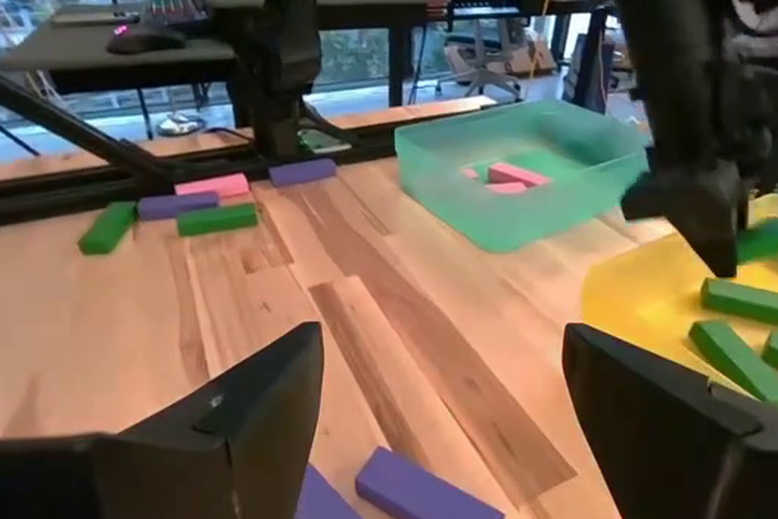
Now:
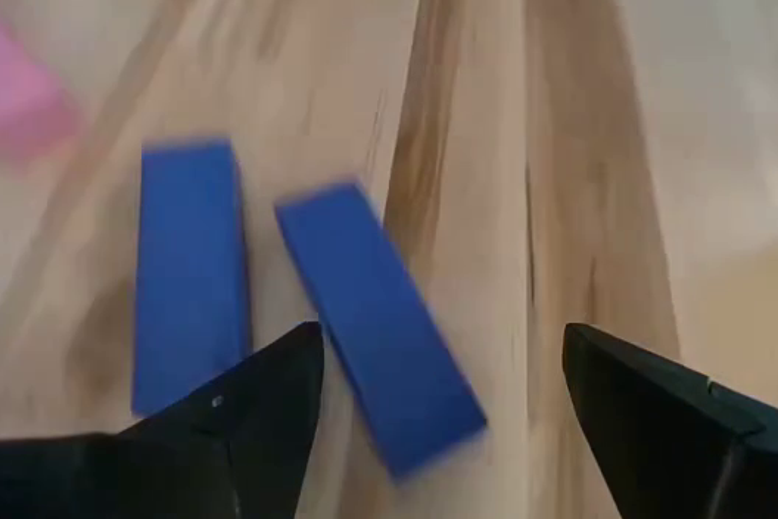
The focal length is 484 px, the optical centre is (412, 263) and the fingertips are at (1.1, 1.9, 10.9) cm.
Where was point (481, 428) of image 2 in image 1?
[505, 518]
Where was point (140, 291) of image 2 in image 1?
out of view
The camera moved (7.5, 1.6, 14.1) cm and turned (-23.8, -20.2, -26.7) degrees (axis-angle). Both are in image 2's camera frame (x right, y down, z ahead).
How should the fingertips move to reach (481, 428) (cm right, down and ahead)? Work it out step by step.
Same point in image 1: (505, 518)
Lens distortion: small
Corrected for the turn = (505, 518) rotated by (23.8, 20.2, 26.7) degrees = (590, 365)
Disparity in x = 590 − 481 = 109 px
Pixels from centre = 590 − 412 = 178 px
Depth = (focal length × move right − pixels from centre × move ahead) ÷ disparity = (484 × 7.5 − 178 × 14.1) ÷ 109 = (3630 − 2509.8) ÷ 109 = 1120.2 ÷ 109 = 10.3 cm
Right of the camera = (x − centre x) × depth ÷ focal length = (481 − 412) × 10.3 ÷ 484 = 1.5 cm
Down from the camera = (y − centre y) × depth ÷ focal length = (428 − 263) × 10.3 ÷ 484 = 3.5 cm
Offset = (right, down, depth) − fingertips = (1.5, 3.5, 10.3) − (1.1, 1.9, 10.9) = (0.4, 1.6, -0.6) cm
Would the fingertips close on that exact spot? maybe
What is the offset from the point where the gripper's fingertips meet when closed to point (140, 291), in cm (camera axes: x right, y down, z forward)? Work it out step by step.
Same point in image 1: out of view, so can't triangulate
Depth ≈ 11.4 cm
Right of the camera = (x − centre x) × depth ÷ focal length = (140 − 412) × 11.4 ÷ 484 = -6.4 cm
Down from the camera = (y − centre y) × depth ÷ focal length = (291 − 263) × 11.4 ÷ 484 = 0.7 cm
Offset = (right, down, depth) − fingertips = (-6.4, 0.7, 11.4) − (1.1, 1.9, 10.9) = (-7.5, -1.2, 0.5) cm
Would the fingertips close on that exact spot? no
